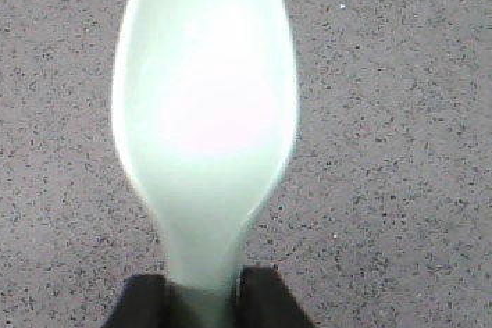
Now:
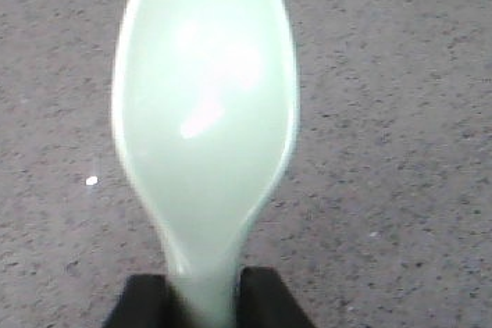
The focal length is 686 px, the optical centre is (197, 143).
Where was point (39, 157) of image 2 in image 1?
[472, 39]
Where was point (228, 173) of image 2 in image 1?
moved
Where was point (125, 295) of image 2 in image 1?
on the gripper
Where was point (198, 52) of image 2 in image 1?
moved
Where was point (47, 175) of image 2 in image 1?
[479, 58]
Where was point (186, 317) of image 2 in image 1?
moved
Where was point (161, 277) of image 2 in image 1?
on the gripper
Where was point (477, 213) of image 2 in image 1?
out of view
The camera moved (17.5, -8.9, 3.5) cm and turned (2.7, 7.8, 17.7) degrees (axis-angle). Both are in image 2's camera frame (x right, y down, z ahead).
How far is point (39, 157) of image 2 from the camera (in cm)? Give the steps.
Same point in image 1: (472, 39)
Lens distortion: small
Without the rotation = (472, 39) rotated by (-2.7, -7.8, -17.7) degrees = (331, 14)
Disparity in x = 331 - 39 = 292 px
Pixels from centre = 331 - 197 = 134 px
Depth = (focal length * move right - pixels from centre * move ahead) / disparity = (686 * 17.5 - 134 * 3.5) / 292 = (12005 - 469) / 292 = 11536 / 292 = 39.5 cm
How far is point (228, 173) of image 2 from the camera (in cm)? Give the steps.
Same point in image 1: it moved, so can't triangulate
Estimated depth ≈ 11.5 cm
